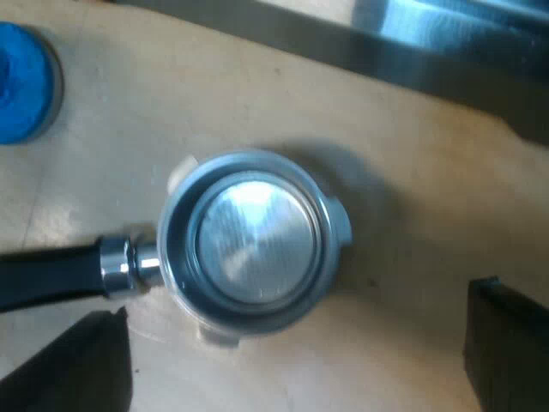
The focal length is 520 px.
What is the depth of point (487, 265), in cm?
18.8
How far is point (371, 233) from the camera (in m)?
0.20
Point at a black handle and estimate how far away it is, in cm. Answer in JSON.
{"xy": [51, 275], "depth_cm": 20.0}
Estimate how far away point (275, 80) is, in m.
0.20
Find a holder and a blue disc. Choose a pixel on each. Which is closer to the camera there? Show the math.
Holder: pixel (446, 51), depth ≈ 14.1 cm
Blue disc: pixel (26, 81), depth ≈ 20.9 cm
Depths: 14.1 < 20.9
Closer: holder
